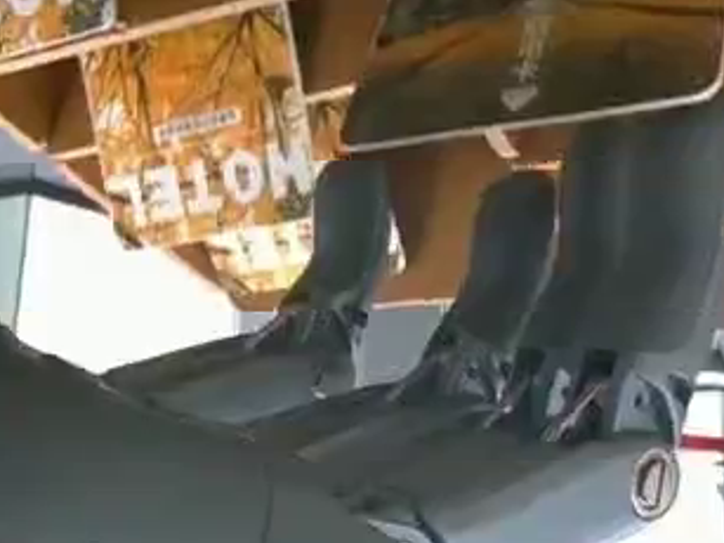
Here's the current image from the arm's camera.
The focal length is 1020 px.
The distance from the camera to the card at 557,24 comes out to 14.1 cm.
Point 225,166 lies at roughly 20.8 cm from the camera.
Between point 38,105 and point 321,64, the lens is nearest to point 321,64.
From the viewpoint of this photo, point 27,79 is 23.2 cm away.
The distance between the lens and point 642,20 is 13.3 cm.
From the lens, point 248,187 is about 20.5 cm away.
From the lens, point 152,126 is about 21.7 cm away.
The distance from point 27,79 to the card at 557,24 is 13.2 cm.
